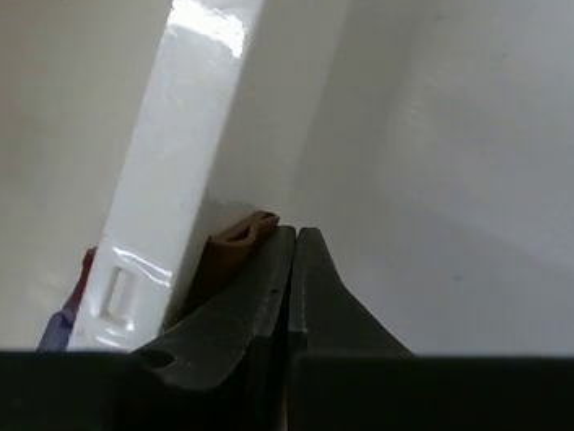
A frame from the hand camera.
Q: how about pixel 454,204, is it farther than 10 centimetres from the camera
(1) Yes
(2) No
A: 1
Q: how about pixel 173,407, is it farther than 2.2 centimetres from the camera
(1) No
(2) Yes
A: 2
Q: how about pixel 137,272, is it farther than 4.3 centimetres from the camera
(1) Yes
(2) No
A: 1
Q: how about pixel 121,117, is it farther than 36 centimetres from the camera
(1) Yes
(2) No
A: 2
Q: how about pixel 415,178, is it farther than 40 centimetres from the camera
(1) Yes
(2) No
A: 2
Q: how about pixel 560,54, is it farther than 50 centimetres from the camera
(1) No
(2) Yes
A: 1
